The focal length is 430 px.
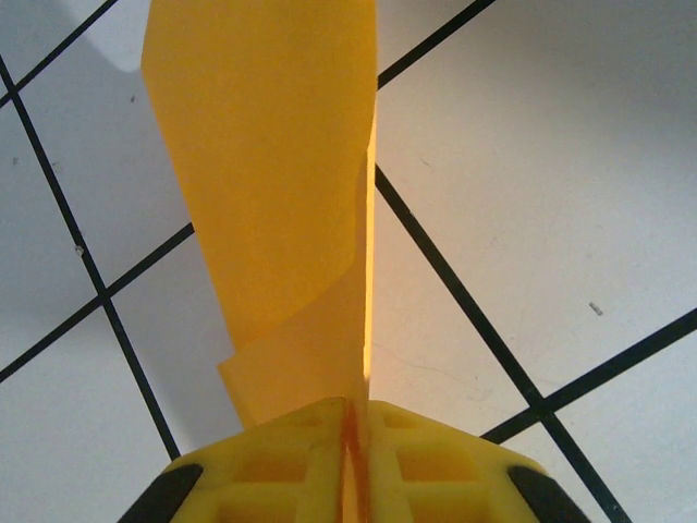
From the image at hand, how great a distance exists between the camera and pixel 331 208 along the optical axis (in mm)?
126

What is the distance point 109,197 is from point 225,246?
0.176 feet

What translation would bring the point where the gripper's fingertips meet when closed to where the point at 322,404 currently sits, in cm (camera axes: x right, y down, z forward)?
(-0.6, -0.6, -0.8)

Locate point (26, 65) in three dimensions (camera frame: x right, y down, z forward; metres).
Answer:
(-0.131, -0.081, 0.174)

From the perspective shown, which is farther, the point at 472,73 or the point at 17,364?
the point at 17,364

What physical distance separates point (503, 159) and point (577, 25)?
1.63 inches

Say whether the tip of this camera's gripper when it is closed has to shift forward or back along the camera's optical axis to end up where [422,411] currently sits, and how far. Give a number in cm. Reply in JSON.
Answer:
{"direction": "forward", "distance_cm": 2.1}

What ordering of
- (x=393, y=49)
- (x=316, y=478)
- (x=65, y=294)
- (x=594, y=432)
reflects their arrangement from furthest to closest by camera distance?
(x=65, y=294) → (x=393, y=49) → (x=594, y=432) → (x=316, y=478)

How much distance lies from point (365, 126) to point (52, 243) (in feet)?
0.405

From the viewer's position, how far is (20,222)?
16.4 centimetres

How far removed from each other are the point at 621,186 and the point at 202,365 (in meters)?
0.128

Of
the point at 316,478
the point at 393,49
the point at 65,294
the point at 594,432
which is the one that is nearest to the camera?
the point at 316,478

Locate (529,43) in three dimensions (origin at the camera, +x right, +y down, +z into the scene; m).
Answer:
(0.051, -0.061, 0.119)

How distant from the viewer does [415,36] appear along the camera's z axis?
12.8 centimetres

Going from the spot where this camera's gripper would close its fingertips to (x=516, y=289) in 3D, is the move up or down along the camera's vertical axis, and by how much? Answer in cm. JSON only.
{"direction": "up", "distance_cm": 2.8}

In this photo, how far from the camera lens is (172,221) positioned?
5.69 inches

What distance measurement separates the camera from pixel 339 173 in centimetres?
12.6

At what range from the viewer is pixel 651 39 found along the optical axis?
11.0cm

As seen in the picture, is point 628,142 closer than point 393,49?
Yes

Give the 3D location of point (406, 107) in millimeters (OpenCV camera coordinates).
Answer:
(18, -46, 126)

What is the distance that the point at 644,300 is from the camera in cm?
10.3

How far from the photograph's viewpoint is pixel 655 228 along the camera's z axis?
10.4cm

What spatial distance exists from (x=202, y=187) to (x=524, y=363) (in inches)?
4.32

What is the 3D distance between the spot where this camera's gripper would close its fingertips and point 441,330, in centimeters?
3.6

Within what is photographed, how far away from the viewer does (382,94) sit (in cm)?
12.9

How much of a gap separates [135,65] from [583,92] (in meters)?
0.150
